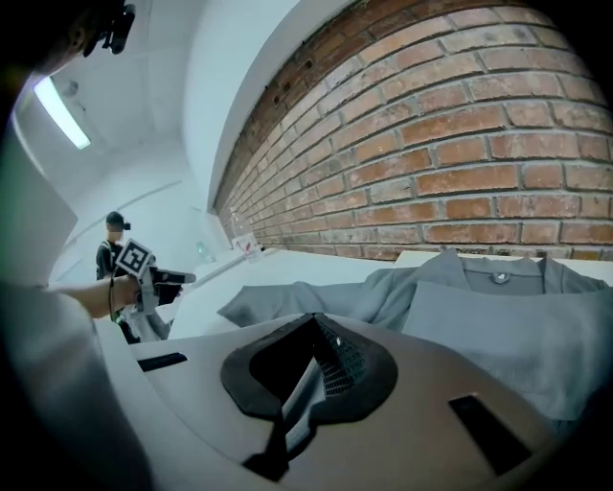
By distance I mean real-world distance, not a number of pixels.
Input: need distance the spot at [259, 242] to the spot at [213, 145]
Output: 77.4 cm
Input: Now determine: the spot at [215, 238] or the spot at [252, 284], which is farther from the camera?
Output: the spot at [215, 238]
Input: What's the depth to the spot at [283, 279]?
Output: 44.4 cm
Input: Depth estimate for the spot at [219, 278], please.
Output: 68.8 cm
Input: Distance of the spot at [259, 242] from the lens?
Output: 115.4 cm
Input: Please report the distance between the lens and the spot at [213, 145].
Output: 66.5 cm
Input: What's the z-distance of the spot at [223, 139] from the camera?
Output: 59.3 cm
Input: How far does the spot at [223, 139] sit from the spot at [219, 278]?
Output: 75.0 cm
